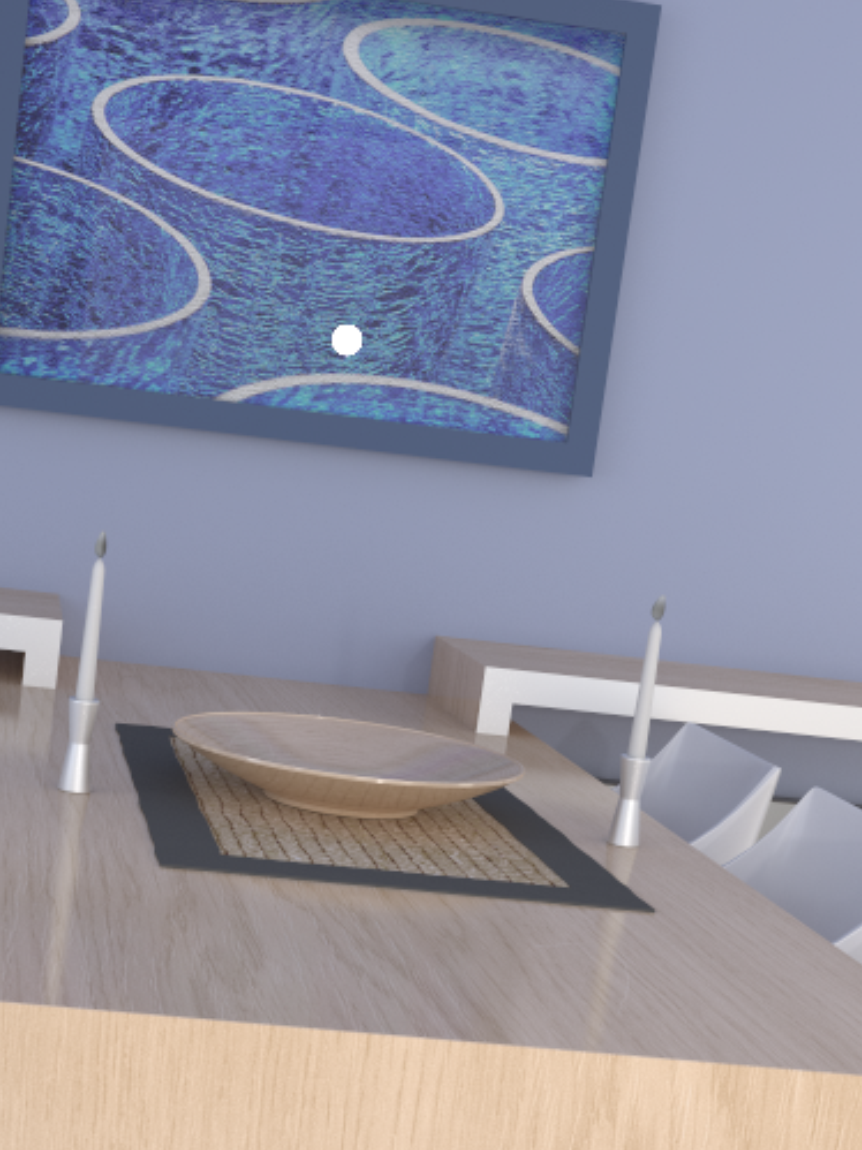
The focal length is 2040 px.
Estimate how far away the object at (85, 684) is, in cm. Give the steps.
Opposite edges: (99, 534), (76, 794)
Actual size ≈ 34.5 cm
Size in pixels = √((99 − 76)² + (794 − 534)²) = 261 px
Distance = focal length × actual size ÷ size in pixels = 2040 × 34.5 ÷ 261 = 269.7 cm
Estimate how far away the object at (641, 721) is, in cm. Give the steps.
Opposite edges: (655, 602), (622, 847)
Actual size ≈ 33.9 cm
Size in pixels = √((655 − 622)² + (847 − 602)²) = 247 px
Distance = focal length × actual size ÷ size in pixels = 2040 × 33.9 ÷ 247 = 280.0 cm
